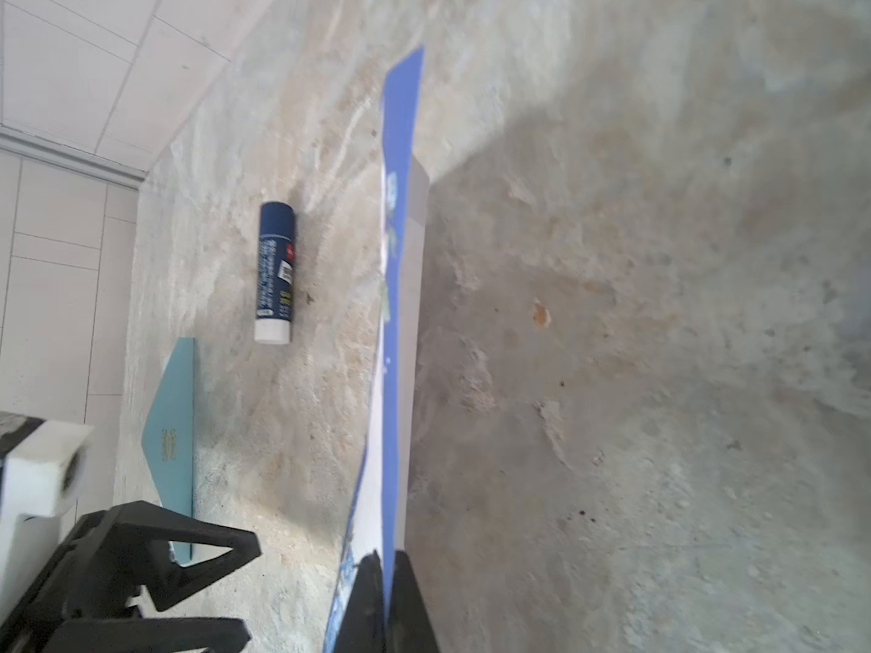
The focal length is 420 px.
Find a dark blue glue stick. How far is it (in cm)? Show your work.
Location: (275, 245)
Edges: (272, 343), (278, 202)
Size in pixels = sqrt((278 - 272)**2 + (343 - 202)**2) = 141 px
True size ~ 9.8 cm
Distance from the camera = focal length * true size / size in pixels = 420 * 9.8 / 141 = 29.2 cm
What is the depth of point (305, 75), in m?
0.333
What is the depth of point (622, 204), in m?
0.149
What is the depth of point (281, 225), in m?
0.308
